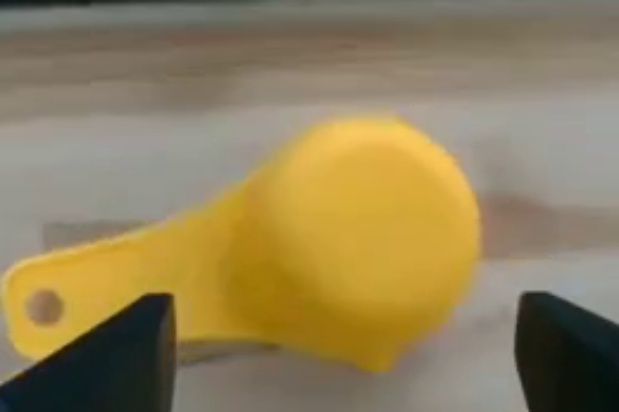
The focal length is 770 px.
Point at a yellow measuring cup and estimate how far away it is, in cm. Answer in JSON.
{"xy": [329, 248], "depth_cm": 20.1}
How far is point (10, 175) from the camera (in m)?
0.23
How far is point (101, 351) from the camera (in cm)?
8.4
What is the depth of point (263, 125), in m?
0.25
